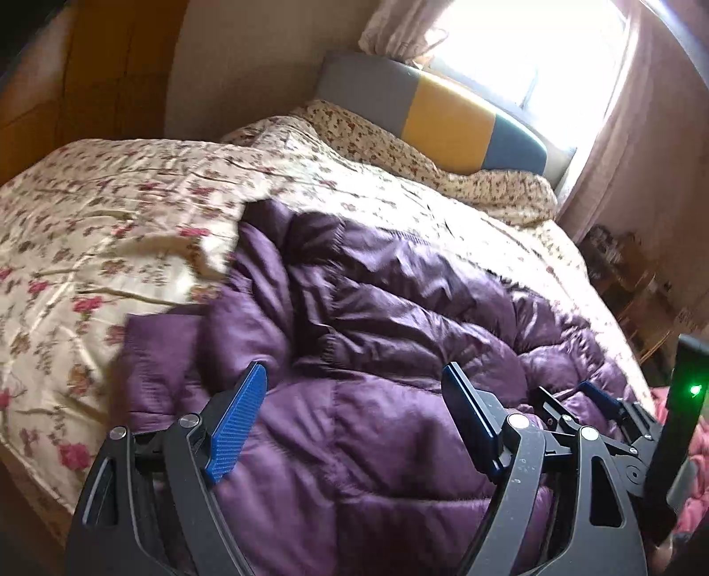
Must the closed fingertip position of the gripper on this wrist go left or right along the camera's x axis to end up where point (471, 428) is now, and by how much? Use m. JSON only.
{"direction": "right", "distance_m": 0.040}

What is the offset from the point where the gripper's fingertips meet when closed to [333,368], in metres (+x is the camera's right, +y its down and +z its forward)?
(-0.009, 0.000, -0.003)

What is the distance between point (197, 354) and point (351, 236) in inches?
4.48

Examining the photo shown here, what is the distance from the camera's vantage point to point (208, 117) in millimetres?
1101

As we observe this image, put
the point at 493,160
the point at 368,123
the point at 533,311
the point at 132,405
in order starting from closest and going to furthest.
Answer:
the point at 132,405 → the point at 533,311 → the point at 368,123 → the point at 493,160

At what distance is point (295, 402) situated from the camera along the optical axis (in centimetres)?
11.3

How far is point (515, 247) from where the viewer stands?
1.615 feet

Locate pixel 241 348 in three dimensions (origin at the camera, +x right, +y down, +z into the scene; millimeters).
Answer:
(-51, 24, 116)

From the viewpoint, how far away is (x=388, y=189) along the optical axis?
45.7cm

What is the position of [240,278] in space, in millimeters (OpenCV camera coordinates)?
(-62, -10, 142)

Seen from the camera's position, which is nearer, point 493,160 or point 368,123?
point 368,123

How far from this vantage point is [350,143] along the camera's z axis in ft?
2.997

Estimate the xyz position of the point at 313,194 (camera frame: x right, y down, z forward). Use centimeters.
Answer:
(-5.6, -14.0, 35.6)

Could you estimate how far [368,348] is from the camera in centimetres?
13.0

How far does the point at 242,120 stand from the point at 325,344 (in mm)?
1484

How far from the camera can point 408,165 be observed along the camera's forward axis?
36.89 inches

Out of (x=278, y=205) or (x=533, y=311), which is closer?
(x=278, y=205)

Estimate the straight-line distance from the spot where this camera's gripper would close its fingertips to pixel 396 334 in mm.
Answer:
28

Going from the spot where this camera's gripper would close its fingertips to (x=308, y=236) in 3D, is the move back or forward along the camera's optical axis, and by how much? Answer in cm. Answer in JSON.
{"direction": "forward", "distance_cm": 3.8}

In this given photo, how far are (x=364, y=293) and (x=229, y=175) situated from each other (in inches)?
11.59

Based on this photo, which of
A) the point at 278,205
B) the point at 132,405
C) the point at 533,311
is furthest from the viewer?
the point at 533,311

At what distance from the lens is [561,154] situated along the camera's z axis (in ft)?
3.688

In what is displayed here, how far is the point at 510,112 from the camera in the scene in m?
1.063

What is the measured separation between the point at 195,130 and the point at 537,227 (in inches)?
72.71

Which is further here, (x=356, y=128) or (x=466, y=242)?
(x=356, y=128)

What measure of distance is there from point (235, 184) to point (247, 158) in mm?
85

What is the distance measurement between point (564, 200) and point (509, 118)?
0.576m
